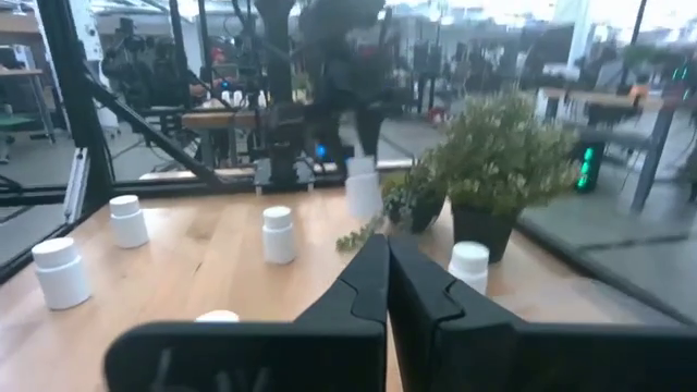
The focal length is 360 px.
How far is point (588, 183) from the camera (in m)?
3.072
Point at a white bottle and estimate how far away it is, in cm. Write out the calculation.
Pixel: (279, 239)
Opposite edges: (276, 207), (280, 263)
Size in the image = √((280 - 276)² + (263 - 207)²) = 56 px
Real size ≈ 7.6 cm
Distance = focal length · real size / size in the image = 360 · 7.6 / 56 = 48.9 cm
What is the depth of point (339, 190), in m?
0.758
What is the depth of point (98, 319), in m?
0.371
